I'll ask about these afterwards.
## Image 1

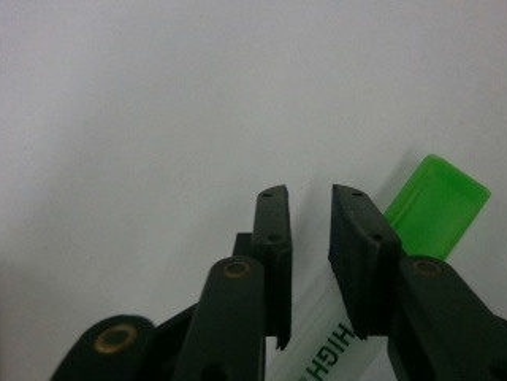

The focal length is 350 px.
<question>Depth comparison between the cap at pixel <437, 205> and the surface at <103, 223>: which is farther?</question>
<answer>the surface at <103, 223></answer>
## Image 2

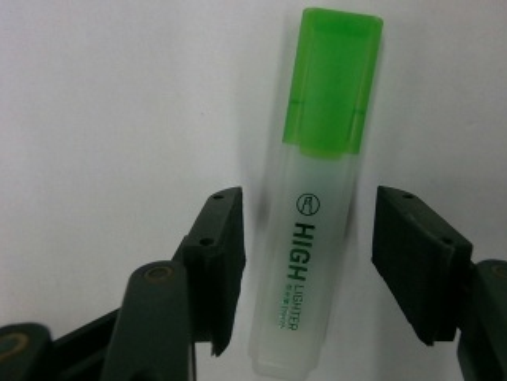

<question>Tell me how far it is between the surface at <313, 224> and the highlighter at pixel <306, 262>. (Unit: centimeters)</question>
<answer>1.3 cm</answer>
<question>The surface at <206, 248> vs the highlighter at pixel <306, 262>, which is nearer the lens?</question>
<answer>the surface at <206, 248></answer>
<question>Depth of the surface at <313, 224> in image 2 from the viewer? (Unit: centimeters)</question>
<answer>11.0 cm</answer>
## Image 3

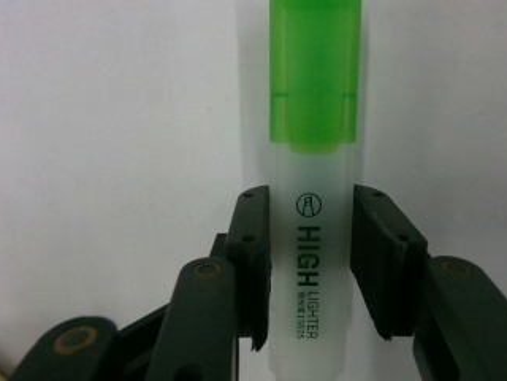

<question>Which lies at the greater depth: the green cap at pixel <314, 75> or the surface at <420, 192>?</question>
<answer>the surface at <420, 192></answer>
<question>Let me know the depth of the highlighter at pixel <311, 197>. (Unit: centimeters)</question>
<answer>8.4 cm</answer>
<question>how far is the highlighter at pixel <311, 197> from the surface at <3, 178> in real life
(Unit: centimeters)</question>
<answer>11.8 cm</answer>
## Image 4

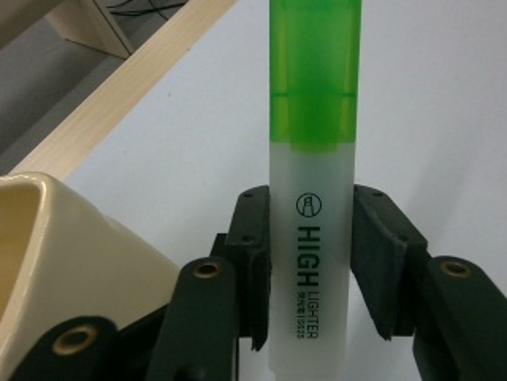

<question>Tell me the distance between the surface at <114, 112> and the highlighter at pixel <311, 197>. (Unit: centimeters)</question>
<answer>32.9 cm</answer>
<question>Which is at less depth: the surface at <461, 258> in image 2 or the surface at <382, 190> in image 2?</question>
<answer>the surface at <461, 258> in image 2</answer>
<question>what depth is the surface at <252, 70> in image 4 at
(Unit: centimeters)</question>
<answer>30.4 cm</answer>
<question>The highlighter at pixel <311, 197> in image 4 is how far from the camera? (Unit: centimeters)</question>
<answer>8.6 cm</answer>
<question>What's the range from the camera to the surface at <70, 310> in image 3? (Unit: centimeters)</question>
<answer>14.3 cm</answer>
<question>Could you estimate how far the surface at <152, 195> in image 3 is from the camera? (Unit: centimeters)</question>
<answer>12.8 cm</answer>
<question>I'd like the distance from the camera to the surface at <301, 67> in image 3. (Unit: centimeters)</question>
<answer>7.7 cm</answer>
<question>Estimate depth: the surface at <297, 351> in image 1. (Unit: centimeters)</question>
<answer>11.2 cm</answer>
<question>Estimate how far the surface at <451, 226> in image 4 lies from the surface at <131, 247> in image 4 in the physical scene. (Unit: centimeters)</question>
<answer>16.8 cm</answer>
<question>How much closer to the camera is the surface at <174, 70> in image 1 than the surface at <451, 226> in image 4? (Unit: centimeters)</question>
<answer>3.9 cm</answer>
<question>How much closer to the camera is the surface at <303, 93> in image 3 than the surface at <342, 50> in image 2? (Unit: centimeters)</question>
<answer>2.2 cm</answer>
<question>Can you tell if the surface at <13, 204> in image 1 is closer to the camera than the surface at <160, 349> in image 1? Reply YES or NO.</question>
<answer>NO</answer>
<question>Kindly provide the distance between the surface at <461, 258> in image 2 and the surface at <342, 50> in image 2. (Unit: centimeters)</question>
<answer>6.7 cm</answer>
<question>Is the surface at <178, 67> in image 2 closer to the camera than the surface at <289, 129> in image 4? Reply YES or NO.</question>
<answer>NO</answer>
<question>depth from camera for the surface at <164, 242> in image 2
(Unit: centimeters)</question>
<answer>13.1 cm</answer>
